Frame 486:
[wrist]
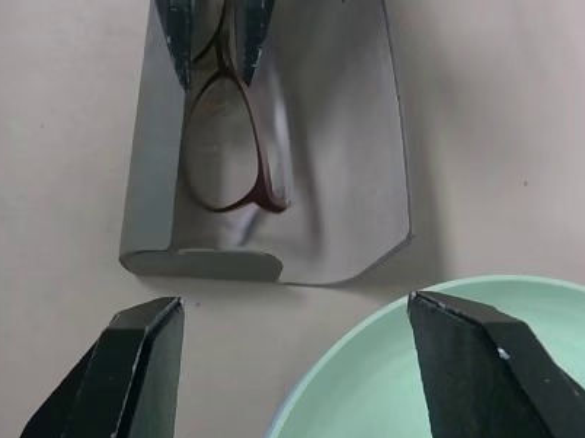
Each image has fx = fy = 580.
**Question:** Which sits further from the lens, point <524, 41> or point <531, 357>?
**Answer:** point <524, 41>

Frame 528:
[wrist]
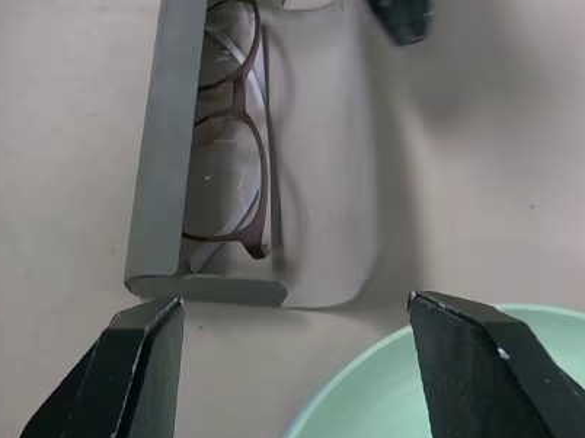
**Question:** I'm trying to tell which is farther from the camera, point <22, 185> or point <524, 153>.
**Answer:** point <524, 153>

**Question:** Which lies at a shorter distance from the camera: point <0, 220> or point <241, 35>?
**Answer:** point <0, 220>

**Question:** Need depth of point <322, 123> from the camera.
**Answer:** 0.243 meters

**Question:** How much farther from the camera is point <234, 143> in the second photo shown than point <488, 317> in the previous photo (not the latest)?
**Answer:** 0.148 meters

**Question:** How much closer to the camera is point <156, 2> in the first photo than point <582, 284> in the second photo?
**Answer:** 0.046 meters

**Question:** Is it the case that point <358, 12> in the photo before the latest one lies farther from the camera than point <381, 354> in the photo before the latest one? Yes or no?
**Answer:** yes

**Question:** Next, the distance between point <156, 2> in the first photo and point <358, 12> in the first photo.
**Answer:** 0.089 meters

